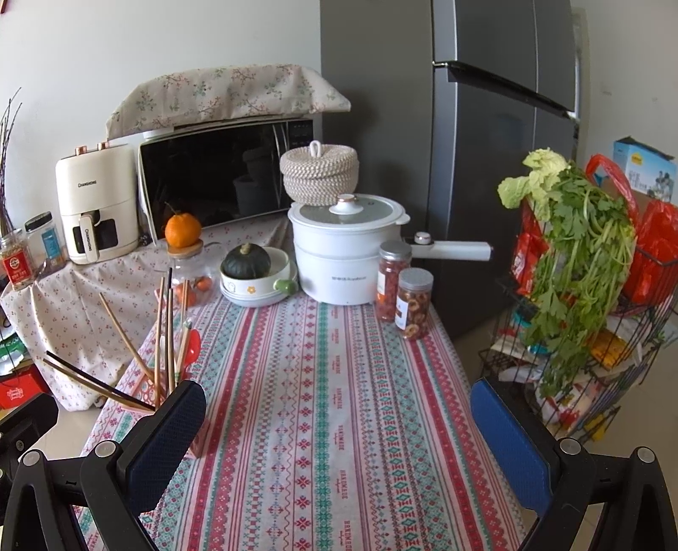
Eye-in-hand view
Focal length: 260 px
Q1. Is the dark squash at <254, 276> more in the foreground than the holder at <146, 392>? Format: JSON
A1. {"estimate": false}

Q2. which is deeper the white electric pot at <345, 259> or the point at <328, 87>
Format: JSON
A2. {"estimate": "point at <328, 87>"}

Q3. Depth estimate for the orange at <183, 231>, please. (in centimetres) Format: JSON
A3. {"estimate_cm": 59.4}

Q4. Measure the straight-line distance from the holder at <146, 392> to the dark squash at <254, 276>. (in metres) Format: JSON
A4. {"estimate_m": 0.334}

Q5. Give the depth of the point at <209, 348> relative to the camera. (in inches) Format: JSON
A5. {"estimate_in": 21.2}

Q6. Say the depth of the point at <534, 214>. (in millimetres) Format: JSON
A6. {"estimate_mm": 455}

